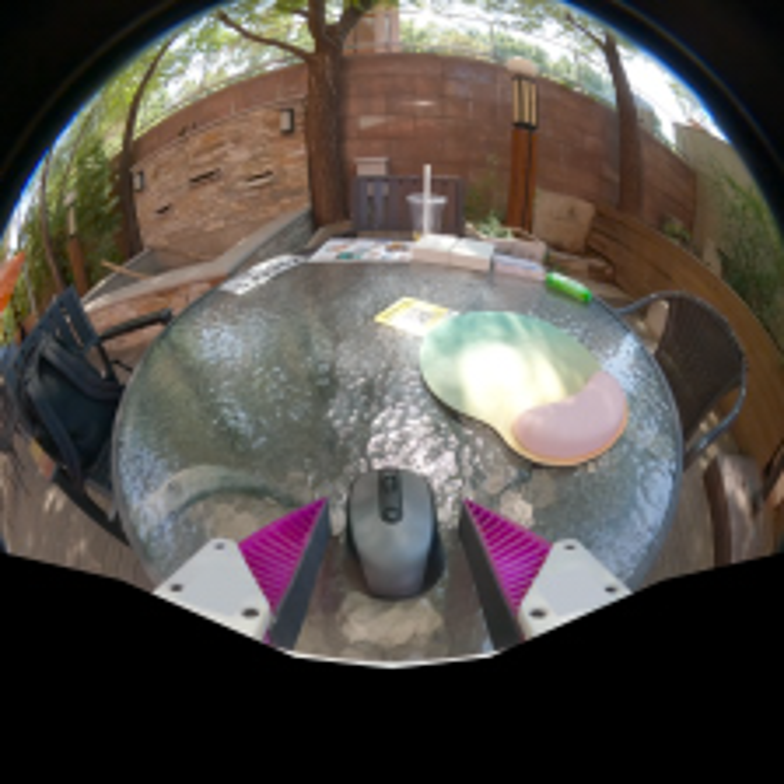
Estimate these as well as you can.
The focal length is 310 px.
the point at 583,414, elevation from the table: 0.021 m.
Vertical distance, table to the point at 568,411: 0.022 m.
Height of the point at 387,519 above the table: 0.030 m.
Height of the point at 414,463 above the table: 0.000 m.
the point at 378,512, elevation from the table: 0.028 m.
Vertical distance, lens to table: 0.201 m.
